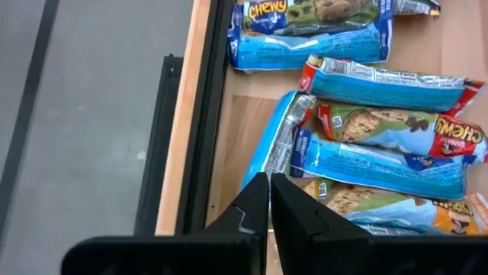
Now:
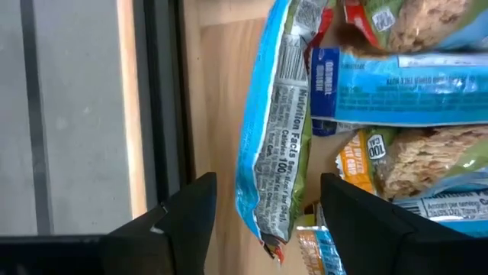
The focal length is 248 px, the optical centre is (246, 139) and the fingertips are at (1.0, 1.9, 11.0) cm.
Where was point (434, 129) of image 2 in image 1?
[353, 185]
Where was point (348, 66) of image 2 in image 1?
[314, 142]
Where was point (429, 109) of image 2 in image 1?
[350, 174]
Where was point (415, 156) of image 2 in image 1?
[340, 198]
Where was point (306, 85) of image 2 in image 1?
[290, 147]
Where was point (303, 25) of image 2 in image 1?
[294, 116]
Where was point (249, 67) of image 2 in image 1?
[260, 126]
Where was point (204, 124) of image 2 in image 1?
[223, 154]
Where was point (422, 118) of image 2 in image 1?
[347, 178]
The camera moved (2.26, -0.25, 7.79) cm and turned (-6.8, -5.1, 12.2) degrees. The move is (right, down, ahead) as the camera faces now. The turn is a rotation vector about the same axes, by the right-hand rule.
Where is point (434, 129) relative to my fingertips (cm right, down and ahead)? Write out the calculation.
Same point in image 1: (353, 185)
Lens distortion: small
Corrected for the turn = (353, 185) rotated by (6.8, 5.1, -12.2) degrees = (384, 130)
Disparity in x = 384 - 434 = -50 px
Pixels from centre = 384 - 246 = 138 px
Depth = (focal length · move right - pixels from centre · move ahead) / disparity = (248 · 2.26 - 138 · 7.79) / (-50) = (560.48 - 1075.02) / (-50) = -514.54 / (-50) = 10.3 cm
Right of the camera = (x - centre x) · depth / focal length = (434 - 246) · 10.3 / 248 = 7.8 cm
Down from the camera = (y - centre y) · depth / focal length = (129 - 139) · 10.3 / 248 = -0.4 cm
From the fingertips = (right, down, depth) - fingertips = (7.8, -0.4, 10.3) - (1.0, 1.9, 11.0) = (6.8, -2.3, -0.7) cm
Between the fingers? no
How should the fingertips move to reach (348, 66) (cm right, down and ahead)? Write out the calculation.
Same point in image 1: (314, 142)
Lens distortion: small
Corrected for the turn = (314, 142) rotated by (6.8, 5.1, -12.2) degrees = (335, 95)
Disparity in y = 95 - 66 = 29 px
Pixels from centre = 95 - 139 = -44 px
Depth = (focal length · move down - pixels from centre · move ahead) / disparity = (248 · (-0.25) - (-44) · 7.79) / 29 = (-62 - (-342.76)) / 29 = 280.76 / 29 = 9.7 cm
Right of the camera = (x - centre x) · depth / focal length = (348 - 246) · 9.7 / 248 = 4.0 cm
Down from the camera = (y - centre y) · depth / focal length = (66 - 139) · 9.7 / 248 = -2.9 cm
From the fingertips = (right, down, depth) - fingertips = (4.0, -2.9, 9.7) - (1.0, 1.9, 11.0) = (3.0, -4.8, -1.3) cm
Between the fingers? no
